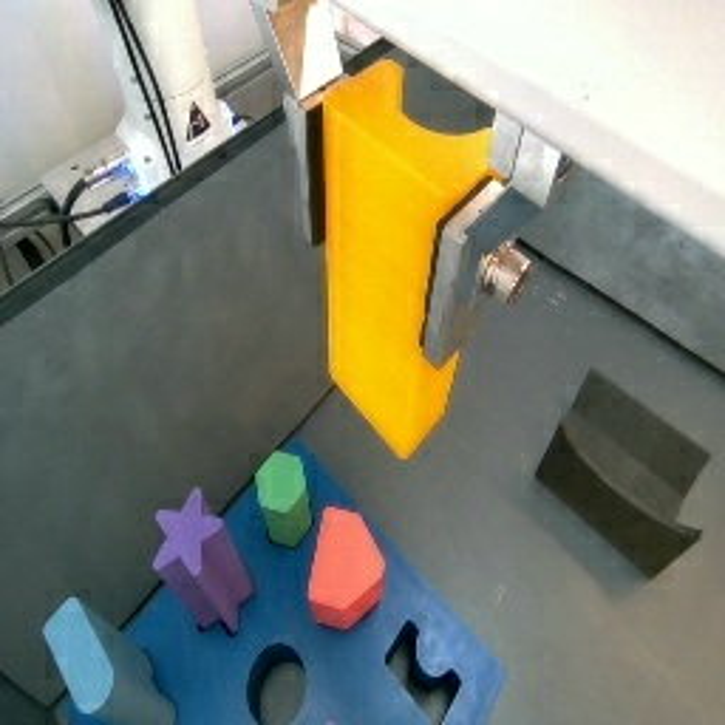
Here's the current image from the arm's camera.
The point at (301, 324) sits 477 mm from the camera.
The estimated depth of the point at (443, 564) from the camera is 411 mm.
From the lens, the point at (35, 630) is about 351 mm away.
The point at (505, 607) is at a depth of 392 mm.
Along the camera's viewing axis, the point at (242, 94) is 918 mm out.
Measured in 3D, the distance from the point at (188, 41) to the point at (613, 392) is 554 mm.
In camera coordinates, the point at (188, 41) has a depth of 509 mm.
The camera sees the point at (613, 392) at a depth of 457 mm.
